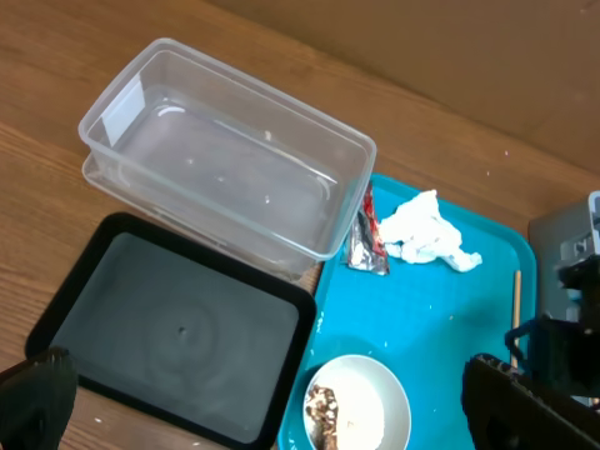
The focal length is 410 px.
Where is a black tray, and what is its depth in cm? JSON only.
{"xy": [171, 330], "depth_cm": 46.6}
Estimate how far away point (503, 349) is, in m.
0.543
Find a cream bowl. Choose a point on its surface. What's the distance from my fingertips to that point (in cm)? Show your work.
Where the fingertips would meet: pixel (266, 369), depth ≈ 9.5 cm
Cream bowl: pixel (356, 400), depth ≈ 46.2 cm
Forward = object depth − fingertip depth = 46.2 − 9.5 = 36.7 cm
Right of the fingertips ≈ 9.9 cm
Down from the fingertips ≈ 16.5 cm
Distance = √(forward² + right² + down²) = √(36.7² + 9.9² + 16.5²) = 41.4 cm
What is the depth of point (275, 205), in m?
0.560
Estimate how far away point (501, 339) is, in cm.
55.0
